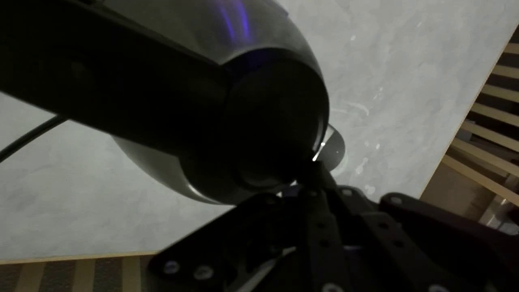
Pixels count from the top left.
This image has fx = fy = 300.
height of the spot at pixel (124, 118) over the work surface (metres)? 0.236 m
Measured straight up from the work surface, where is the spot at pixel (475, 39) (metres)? 0.000 m
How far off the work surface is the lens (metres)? 0.349 m
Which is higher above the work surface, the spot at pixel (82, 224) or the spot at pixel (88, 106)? the spot at pixel (88, 106)
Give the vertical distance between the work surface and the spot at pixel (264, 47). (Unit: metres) 0.223 m
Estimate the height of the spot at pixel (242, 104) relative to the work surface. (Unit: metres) 0.234 m
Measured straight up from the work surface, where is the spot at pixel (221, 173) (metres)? 0.234 m
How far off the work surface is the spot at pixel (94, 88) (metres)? 0.235 m
